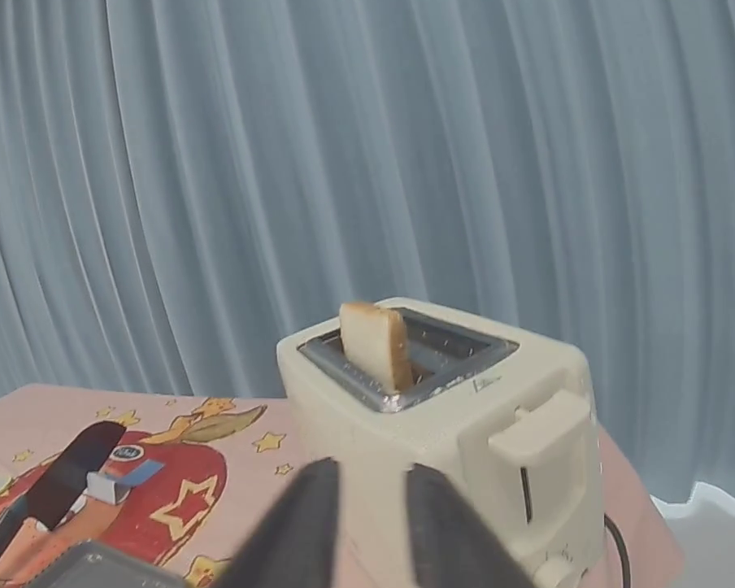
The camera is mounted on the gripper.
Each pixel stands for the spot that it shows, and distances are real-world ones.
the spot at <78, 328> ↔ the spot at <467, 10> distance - 71in
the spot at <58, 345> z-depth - 66in
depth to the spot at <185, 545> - 14in
